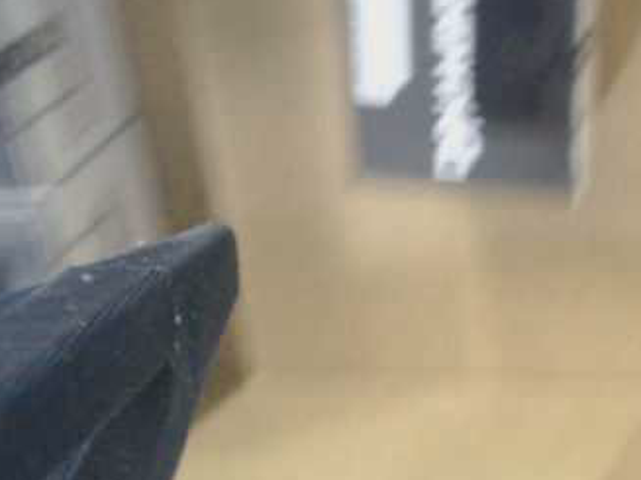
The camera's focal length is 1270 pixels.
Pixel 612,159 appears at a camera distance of 31 centimeters.
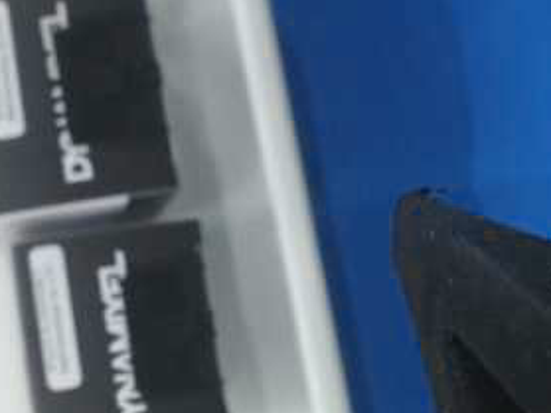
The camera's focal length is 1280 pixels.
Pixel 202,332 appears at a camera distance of 31 centimeters.
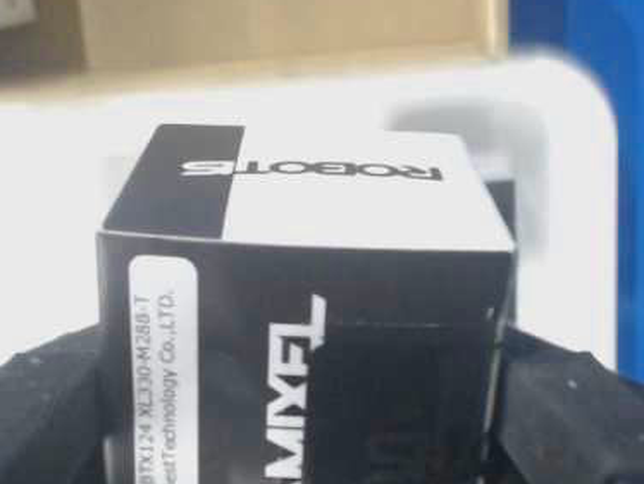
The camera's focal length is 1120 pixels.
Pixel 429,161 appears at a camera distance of 15 centimeters.
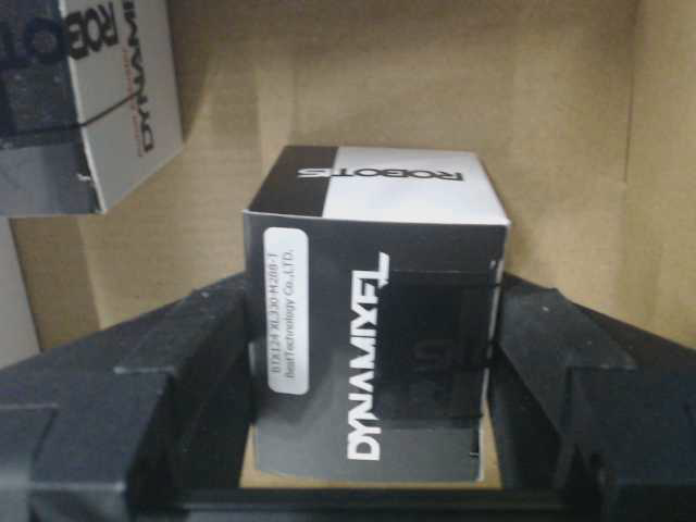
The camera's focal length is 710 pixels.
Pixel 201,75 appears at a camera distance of 17 centimeters.
